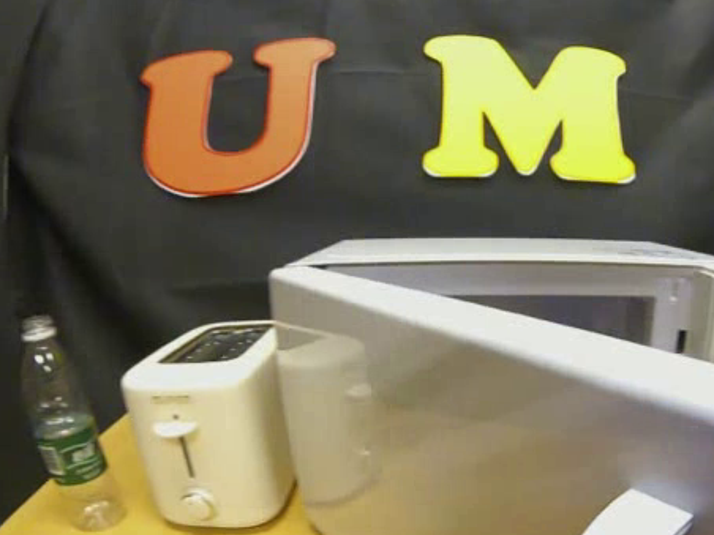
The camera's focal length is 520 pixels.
Question: Which has the lower depth value, the surface at (x=117, y=209) or the surface at (x=386, y=276)?
Answer: the surface at (x=386, y=276)

Question: Camera distance of the surface at (x=529, y=494)?
Answer: 13.4 cm

Question: In this picture, how far from the camera is the surface at (x=650, y=202)?
Answer: 72.9 cm

Question: For the surface at (x=569, y=401) and the surface at (x=195, y=463), which is farther from the camera?
Answer: the surface at (x=195, y=463)

